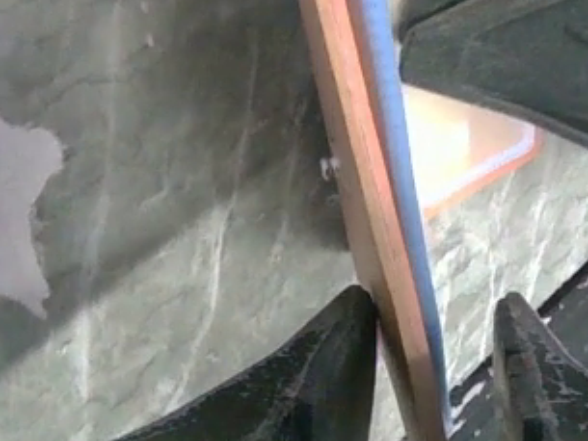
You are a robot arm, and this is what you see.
[request] So how far is the spot at pixel (492, 187) from the spot at pixel (561, 8) in cm? Digits only.
[reply] 9
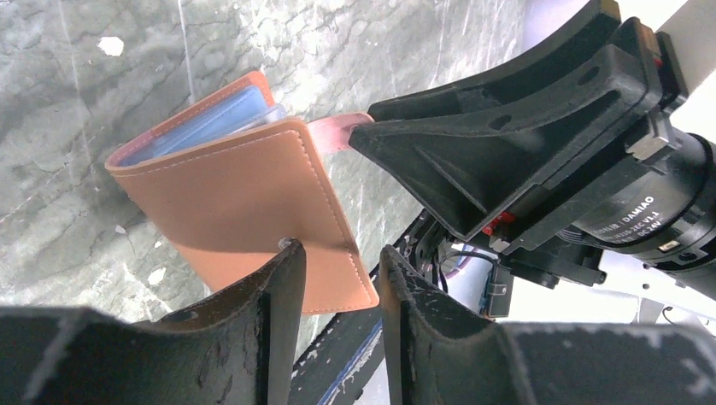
[request] So how far is the spot at pixel (288, 170) from the spot at pixel (528, 248) in cm? Digits only.
[reply] 12
